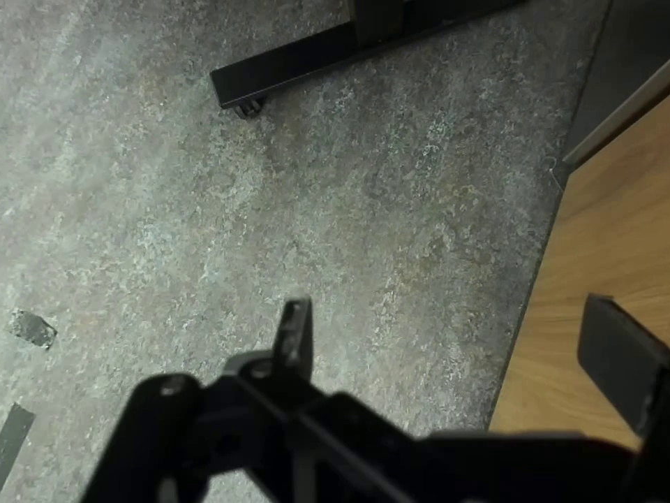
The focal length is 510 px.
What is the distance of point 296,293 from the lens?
2.990 ft

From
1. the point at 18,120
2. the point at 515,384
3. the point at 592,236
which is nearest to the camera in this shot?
the point at 592,236

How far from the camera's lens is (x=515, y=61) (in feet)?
3.051

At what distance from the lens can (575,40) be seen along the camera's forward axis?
924mm

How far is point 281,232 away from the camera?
93.1cm

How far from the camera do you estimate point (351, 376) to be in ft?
2.887

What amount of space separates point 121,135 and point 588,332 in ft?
3.281

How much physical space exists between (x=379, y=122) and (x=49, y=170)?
0.639 m

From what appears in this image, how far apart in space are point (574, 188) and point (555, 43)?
1.073ft

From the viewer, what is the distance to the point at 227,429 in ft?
0.372

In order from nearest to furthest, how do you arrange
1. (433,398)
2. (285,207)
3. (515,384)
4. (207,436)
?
1. (207,436)
2. (515,384)
3. (433,398)
4. (285,207)

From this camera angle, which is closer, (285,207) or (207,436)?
(207,436)

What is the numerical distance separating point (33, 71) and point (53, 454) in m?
0.734

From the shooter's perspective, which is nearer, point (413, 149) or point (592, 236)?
point (592, 236)

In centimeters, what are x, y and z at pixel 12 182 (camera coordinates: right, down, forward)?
(-62.3, -13.3, 100.4)

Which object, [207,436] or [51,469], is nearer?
[207,436]

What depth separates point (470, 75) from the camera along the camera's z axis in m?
0.935

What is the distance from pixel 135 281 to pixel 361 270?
41.6 centimetres

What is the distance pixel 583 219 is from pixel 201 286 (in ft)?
2.088

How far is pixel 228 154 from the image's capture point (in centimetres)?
96.4

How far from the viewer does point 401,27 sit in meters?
0.868

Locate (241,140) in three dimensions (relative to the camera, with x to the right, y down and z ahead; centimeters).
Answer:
(-17.4, -20.9, 96.5)

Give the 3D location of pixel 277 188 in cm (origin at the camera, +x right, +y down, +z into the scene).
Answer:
(-10.5, -11.5, 94.3)
